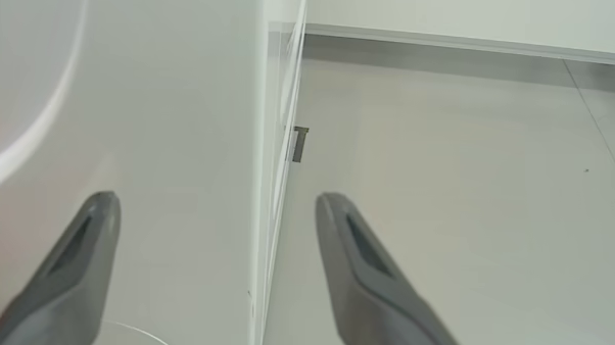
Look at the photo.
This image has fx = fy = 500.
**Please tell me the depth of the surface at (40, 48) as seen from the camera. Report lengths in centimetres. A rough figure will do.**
The camera is 21 cm from the surface at (40, 48).

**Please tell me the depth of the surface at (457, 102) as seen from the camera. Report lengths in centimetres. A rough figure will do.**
The camera is 84 cm from the surface at (457, 102).

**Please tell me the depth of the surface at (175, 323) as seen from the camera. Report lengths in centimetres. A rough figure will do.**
The camera is 33 cm from the surface at (175, 323).

